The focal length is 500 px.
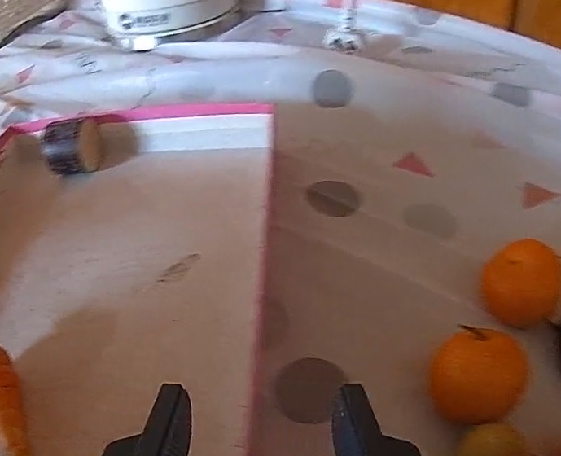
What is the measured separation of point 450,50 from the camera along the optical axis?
430mm

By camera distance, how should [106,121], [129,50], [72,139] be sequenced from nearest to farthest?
[72,139] → [106,121] → [129,50]

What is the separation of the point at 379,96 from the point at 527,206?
13.2cm

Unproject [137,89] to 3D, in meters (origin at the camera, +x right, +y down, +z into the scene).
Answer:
(-0.116, -0.115, 0.389)

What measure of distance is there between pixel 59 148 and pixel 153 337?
0.146 m

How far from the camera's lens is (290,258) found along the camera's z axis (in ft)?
0.805

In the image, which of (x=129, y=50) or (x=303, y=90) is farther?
(x=129, y=50)

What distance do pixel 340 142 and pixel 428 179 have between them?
0.206ft

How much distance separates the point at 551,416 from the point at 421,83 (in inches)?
9.75

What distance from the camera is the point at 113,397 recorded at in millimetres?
186

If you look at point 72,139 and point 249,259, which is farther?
point 72,139

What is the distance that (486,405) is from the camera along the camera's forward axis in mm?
163

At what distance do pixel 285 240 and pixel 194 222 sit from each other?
5.0 centimetres

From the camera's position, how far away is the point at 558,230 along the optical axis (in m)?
0.267

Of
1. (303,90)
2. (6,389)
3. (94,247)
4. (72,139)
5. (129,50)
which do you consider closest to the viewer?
(6,389)

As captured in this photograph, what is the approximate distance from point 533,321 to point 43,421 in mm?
216

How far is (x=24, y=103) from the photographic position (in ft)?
1.322

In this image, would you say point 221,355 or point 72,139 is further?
point 72,139

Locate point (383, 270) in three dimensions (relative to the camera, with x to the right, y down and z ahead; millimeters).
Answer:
(51, 21, 241)

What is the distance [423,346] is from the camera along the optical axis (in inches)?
8.20

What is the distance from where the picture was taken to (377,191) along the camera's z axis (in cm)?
28.6

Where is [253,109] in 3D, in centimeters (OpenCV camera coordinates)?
(-1.6, -7.2, 30.0)

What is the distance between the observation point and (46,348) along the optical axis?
205 millimetres
